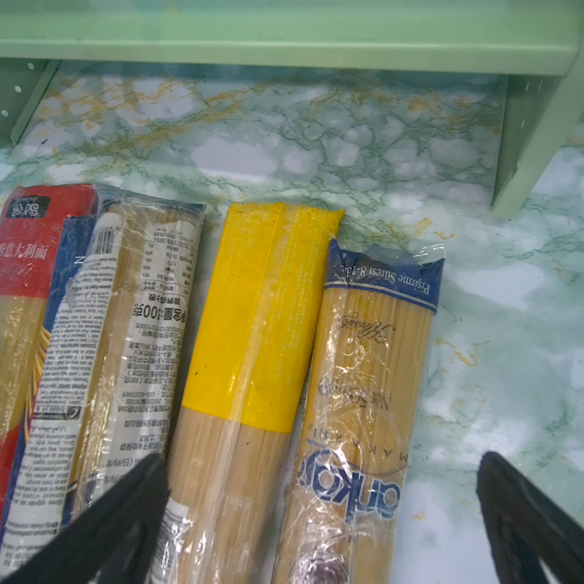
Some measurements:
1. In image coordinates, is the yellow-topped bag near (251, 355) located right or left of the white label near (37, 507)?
Right.
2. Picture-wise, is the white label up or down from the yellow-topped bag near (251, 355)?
Down.
